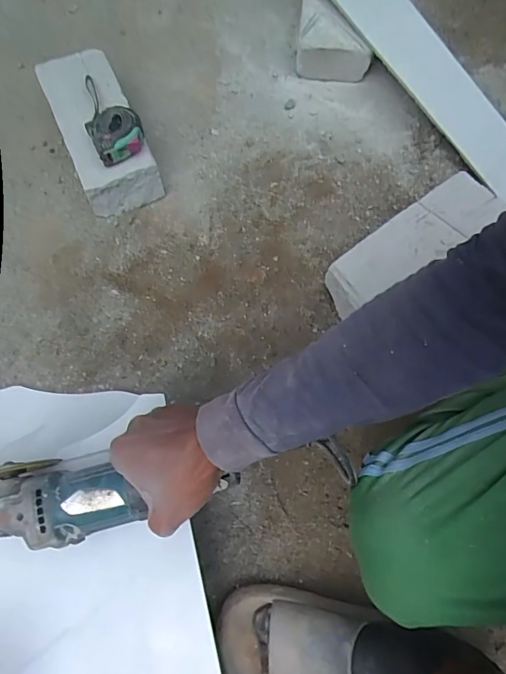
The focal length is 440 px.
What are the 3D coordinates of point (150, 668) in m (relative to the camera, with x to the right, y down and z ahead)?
(-0.101, 0.326, 0.434)

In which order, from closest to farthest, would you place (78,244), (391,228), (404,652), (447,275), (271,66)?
(447,275)
(404,652)
(391,228)
(78,244)
(271,66)

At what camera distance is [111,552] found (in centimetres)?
46.1

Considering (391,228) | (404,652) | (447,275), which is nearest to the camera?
(447,275)

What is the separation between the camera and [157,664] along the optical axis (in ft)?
1.428

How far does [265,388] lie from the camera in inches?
13.58

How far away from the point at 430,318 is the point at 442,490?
14.2 centimetres

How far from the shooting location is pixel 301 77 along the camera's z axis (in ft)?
2.638

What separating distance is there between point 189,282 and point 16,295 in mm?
258

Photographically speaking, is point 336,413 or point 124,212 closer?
point 336,413

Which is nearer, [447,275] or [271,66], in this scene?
[447,275]

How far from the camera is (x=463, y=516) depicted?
1.073ft

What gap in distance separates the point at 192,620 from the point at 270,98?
803 mm

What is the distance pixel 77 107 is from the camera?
2.212 feet

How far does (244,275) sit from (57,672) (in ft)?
1.693

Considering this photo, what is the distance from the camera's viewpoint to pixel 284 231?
0.693 metres

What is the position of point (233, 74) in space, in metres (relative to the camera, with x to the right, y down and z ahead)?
(-0.035, -0.480, 0.807)

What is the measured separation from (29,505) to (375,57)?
84.2 cm

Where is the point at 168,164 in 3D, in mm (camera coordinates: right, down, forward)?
(-139, -285, 728)

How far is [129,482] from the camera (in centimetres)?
40.6

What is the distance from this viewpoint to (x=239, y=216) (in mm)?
706

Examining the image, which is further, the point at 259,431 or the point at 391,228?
the point at 391,228

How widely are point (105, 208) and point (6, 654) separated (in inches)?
22.43
